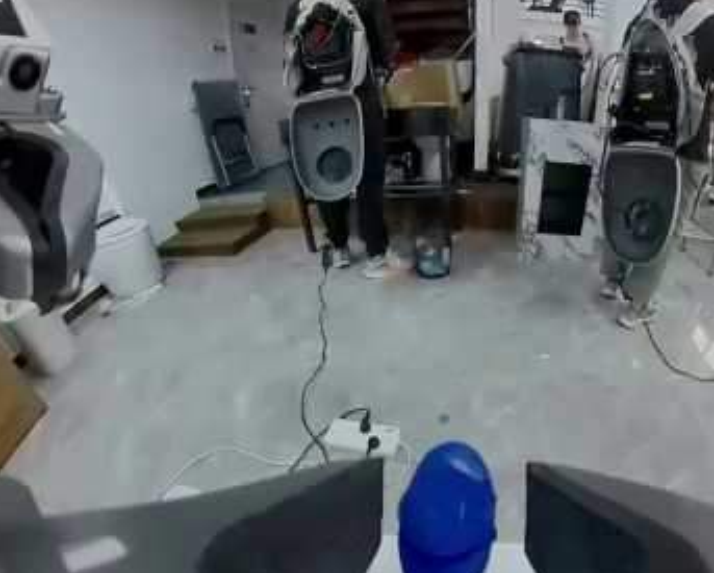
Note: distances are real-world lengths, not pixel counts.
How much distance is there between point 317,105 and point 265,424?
1296mm

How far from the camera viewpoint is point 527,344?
111.9 centimetres

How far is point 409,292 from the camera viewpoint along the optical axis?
161.6 centimetres

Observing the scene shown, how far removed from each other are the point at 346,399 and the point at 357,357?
8.43 inches

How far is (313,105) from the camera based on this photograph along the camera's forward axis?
1.347 m

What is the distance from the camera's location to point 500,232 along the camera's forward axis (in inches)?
83.10

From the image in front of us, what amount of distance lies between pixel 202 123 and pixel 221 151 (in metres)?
0.335

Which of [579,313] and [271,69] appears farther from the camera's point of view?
[271,69]

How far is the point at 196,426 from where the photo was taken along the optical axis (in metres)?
1.121

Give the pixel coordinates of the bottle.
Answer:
[450, 519]

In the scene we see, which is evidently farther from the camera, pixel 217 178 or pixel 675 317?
pixel 217 178

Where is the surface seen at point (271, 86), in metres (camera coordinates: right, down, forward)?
(-1.257, -2.641, 4.021)

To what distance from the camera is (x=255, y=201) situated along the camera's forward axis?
291.2 cm

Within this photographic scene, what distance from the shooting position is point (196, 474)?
3.084ft

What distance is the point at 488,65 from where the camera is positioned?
1.917 meters

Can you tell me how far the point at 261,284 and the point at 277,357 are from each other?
735mm

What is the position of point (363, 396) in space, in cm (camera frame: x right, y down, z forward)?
(1.1, 38.8, 108.8)

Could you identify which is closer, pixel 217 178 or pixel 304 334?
pixel 304 334
